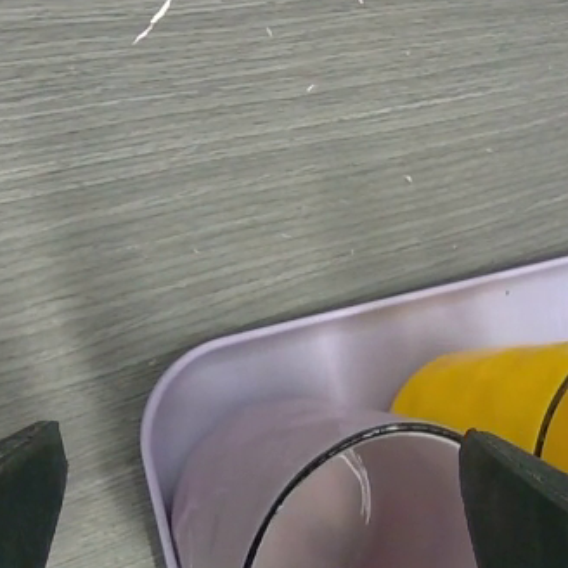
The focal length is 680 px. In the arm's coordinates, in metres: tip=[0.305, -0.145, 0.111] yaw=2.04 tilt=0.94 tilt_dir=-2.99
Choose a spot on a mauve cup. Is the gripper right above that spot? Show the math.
Mauve cup: pixel (322, 539)
Spot straight below the gripper: (157, 412)
Gap right in the image ≈ 0.065 m
Gap up in the image ≈ -0.050 m
Image right, in the arm's axes = (cos(yaw), sin(yaw)) = (cos(2.04), sin(2.04)) = (-0.452, 0.892)
Image up, in the arm's axes = (-sin(yaw), cos(yaw)) = (-0.892, -0.452)
Move = gap right · image right + gap up · image up = 0.065 · (-0.452, 0.892) + (-0.050) · (-0.892, -0.452) = (0.015, 0.081) m
Goal = tip + move = (0.305, -0.145) + (0.015, 0.081) = (0.320, -0.064) m
Length of the move = √(0.015² + 0.081²) = 0.082 m
Lined up (within 0.02 m)? 0.082 ≥ 0.02, so no
